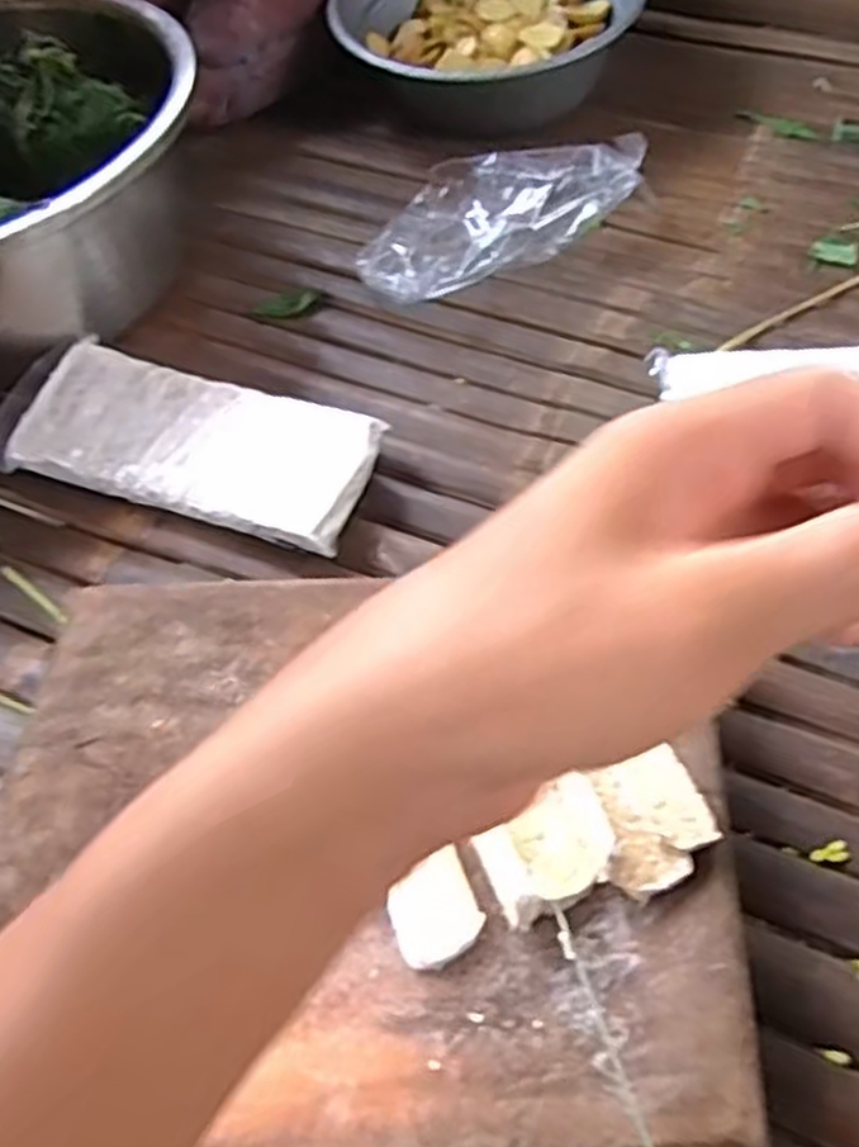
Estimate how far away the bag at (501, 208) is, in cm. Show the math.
Opposite edges: (356, 261), (644, 160)
Real size: about 20.8 cm
Apparent size = sqrt((644 - 356)^2 + (261 - 160)^2) = 305 px
Focal length: about 940 px
Distance from the camera = focal length * real size / apparent size = 940 * 20.8 / 305 = 64.1 cm
